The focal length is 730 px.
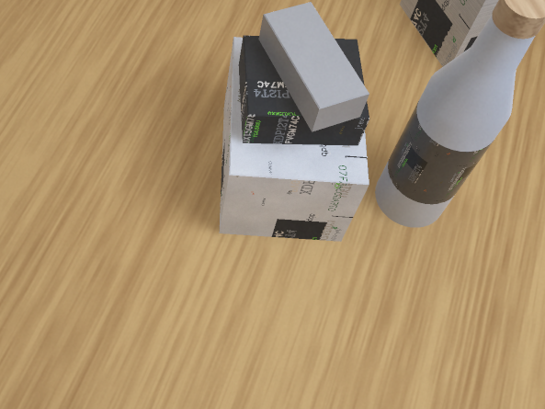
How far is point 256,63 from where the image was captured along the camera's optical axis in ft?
1.718

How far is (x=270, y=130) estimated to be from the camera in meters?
0.517

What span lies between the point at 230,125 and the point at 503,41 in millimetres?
197

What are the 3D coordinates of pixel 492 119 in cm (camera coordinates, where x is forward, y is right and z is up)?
(50.0, 14.6, 5.7)

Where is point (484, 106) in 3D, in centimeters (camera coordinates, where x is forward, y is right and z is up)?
(49.1, 13.9, 6.5)

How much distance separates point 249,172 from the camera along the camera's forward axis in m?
0.519

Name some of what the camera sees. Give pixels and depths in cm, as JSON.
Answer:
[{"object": "block", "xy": [312, 66], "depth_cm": 49.4}, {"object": "bottle", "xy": [461, 111], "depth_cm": 49.7}]

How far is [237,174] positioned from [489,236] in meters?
0.241

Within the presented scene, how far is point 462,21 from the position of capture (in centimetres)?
66.8

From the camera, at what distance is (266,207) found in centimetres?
55.6

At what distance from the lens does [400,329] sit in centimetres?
57.6

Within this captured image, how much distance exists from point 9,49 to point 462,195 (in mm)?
429

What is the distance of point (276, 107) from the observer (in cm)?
50.7

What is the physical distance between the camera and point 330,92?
485 millimetres

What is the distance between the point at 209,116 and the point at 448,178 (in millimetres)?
219
